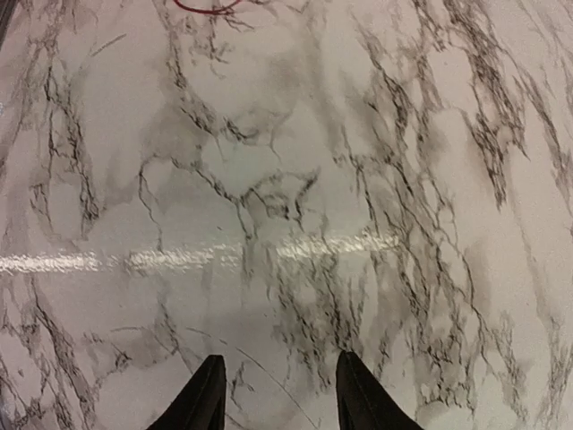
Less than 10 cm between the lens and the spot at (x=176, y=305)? nope
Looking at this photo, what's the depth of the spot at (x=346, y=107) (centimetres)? around 17.5 cm
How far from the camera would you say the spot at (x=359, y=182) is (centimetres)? around 17.2 cm
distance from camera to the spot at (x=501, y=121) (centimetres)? around 18.4 cm
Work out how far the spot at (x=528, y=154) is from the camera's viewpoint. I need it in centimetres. around 18.4 cm
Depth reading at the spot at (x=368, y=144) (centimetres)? around 17.4 cm
